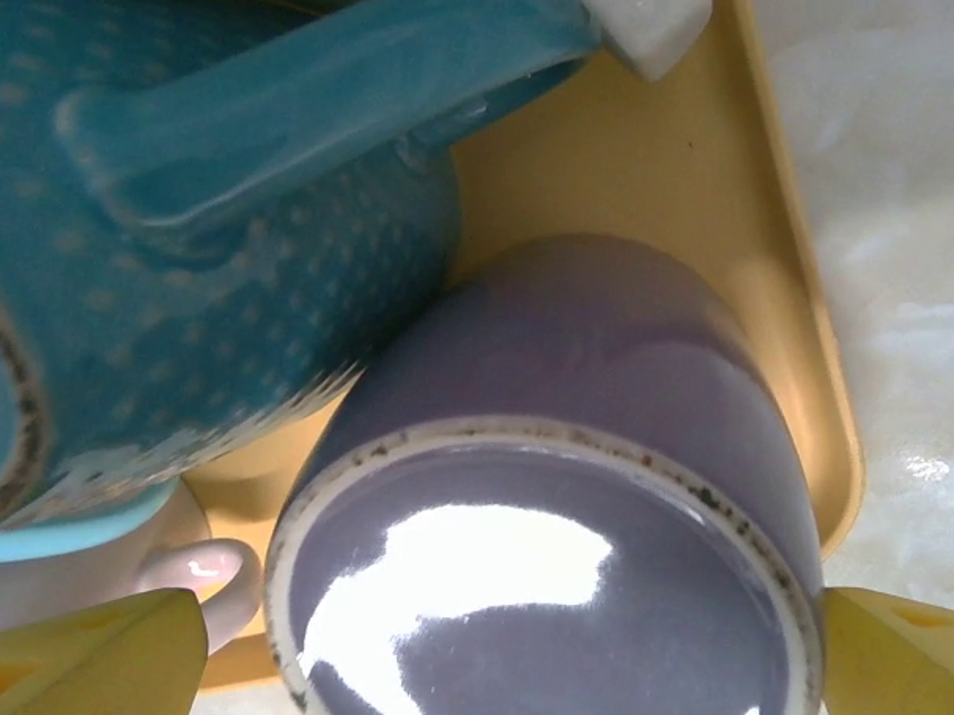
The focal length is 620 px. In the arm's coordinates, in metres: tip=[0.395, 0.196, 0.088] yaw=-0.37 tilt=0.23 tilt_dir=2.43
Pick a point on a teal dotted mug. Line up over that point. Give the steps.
Teal dotted mug: at (203, 238)
Where the gripper would land: (508, 618)
Gap right in the picture ≈ -0.033 m
Gap up in the picture ≈ 0.057 m
Picture right, in the arm's axes = (cos(yaw), sin(yaw)) = (cos(-0.37), sin(-0.37)) = (0.932, -0.362)
Picture up, in the arm's axes = (-sin(yaw), cos(yaw)) = (0.362, 0.932)
Move = gap right * picture right + gap up * picture up = -0.033 * (0.932, -0.362) + 0.057 * (0.362, 0.932) = (-0.010, 0.065) m
New position = tip + move = (0.395, 0.196) + (-0.010, 0.065) = (0.385, 0.261) m
Length of the move = sqrt((-0.010)^2 + 0.065^2) = 0.066 m
Lined up before moving (within 0.02 m)? 0.066 >= 0.02, so no
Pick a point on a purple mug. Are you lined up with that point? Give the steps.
Purple mug: at (551, 520)
Where the gripper would land: (508, 618)
Gap right in the picture ≈ 0.007 m
Gap up in the picture ≈ 0.025 m
Picture right, in the arm's axes = (cos(yaw), sin(yaw)) = (cos(-0.37), sin(-0.37)) = (0.932, -0.362)
Picture up, in the arm's axes = (-sin(yaw), cos(yaw)) = (0.362, 0.932)
Move = gap right * picture right + gap up * picture up = 0.007 * (0.932, -0.362) + 0.025 * (0.362, 0.932) = (0.016, 0.021) m
New position = tip + move = (0.395, 0.196) + (0.016, 0.021) = (0.411, 0.217) m
Length of the move = sqrt(0.016^2 + 0.021^2) = 0.026 m
Lined up (within 0.02 m)? 0.026 >= 0.02, so no
